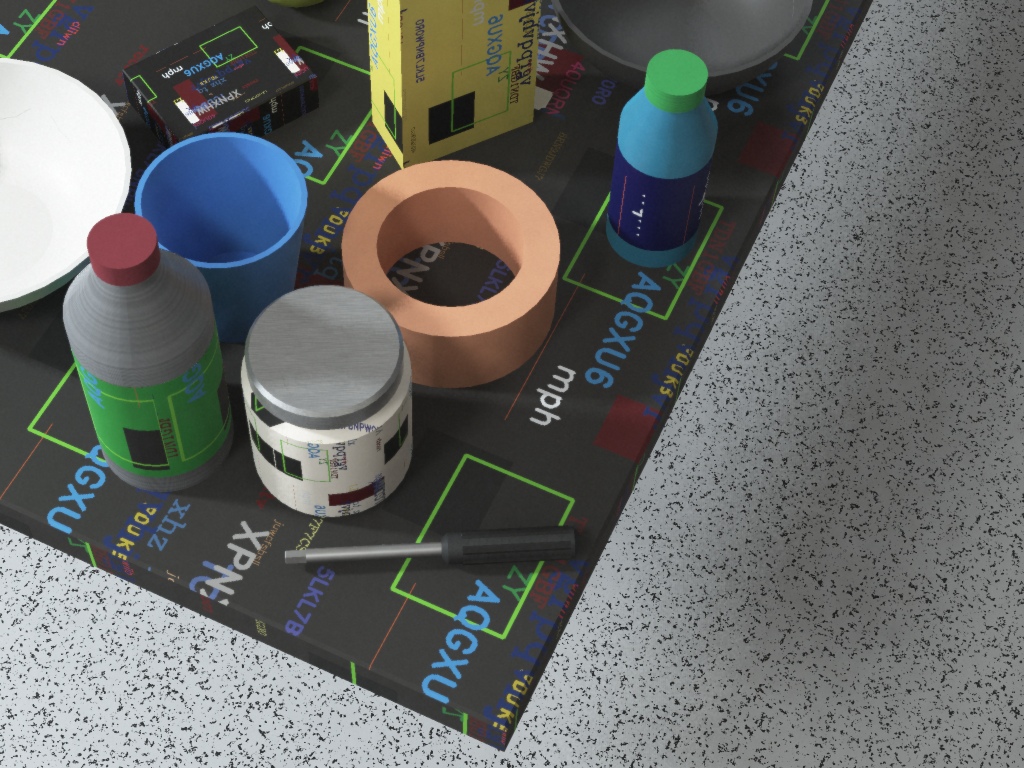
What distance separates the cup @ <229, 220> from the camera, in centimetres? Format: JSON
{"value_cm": 98.0}
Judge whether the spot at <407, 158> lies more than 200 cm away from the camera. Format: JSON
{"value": false}
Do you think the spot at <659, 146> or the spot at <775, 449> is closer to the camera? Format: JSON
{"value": "spot at <659, 146>"}
